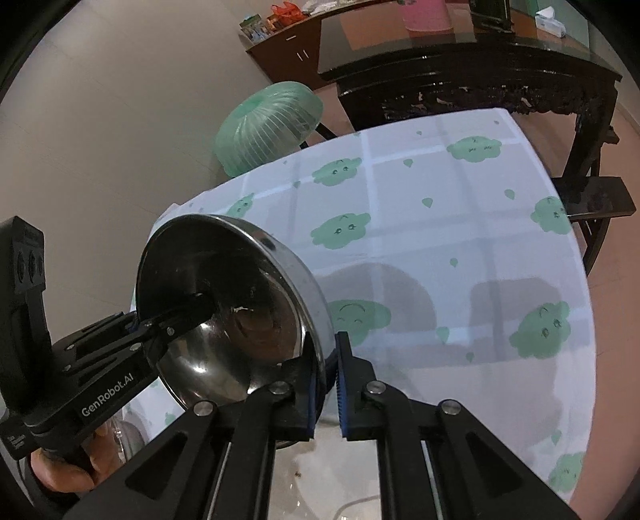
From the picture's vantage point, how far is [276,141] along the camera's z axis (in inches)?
33.88

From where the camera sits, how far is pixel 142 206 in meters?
0.736

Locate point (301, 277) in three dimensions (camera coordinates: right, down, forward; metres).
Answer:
(-0.008, 0.001, 0.098)

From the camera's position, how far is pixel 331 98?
5.700ft

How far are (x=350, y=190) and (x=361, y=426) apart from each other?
254 millimetres

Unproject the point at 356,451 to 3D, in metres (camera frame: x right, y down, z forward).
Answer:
(0.030, 0.157, 0.176)

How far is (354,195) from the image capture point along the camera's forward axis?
0.268m

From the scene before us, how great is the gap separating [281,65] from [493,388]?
257.8cm

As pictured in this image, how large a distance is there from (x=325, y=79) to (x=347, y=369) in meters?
0.559

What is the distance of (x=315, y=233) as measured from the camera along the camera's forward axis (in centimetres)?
27.3

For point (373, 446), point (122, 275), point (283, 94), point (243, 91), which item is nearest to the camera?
point (373, 446)

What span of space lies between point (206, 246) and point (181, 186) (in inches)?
41.04

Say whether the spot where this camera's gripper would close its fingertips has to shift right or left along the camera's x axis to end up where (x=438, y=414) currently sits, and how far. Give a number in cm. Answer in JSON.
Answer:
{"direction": "right", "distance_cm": 3.5}

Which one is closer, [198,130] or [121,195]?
[121,195]

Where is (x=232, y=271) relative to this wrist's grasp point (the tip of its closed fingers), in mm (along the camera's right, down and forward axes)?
(-58, -39, 18)

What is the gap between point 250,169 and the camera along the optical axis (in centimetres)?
93.8

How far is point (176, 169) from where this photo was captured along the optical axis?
0.892m

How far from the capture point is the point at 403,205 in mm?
235

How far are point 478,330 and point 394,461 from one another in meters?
0.163

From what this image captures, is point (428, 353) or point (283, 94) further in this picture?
point (283, 94)

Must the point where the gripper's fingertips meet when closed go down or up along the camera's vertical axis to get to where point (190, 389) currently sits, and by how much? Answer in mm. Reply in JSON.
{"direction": "down", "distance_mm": 43}

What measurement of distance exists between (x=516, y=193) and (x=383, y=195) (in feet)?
0.485

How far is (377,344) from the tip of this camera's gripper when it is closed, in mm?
90

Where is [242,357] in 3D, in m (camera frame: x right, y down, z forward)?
(-0.056, 0.057, 0.158)

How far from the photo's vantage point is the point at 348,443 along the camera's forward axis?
0.182 m

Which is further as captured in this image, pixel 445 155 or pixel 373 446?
pixel 445 155

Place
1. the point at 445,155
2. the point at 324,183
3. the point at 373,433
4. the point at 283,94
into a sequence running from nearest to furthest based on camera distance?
1. the point at 373,433
2. the point at 445,155
3. the point at 324,183
4. the point at 283,94
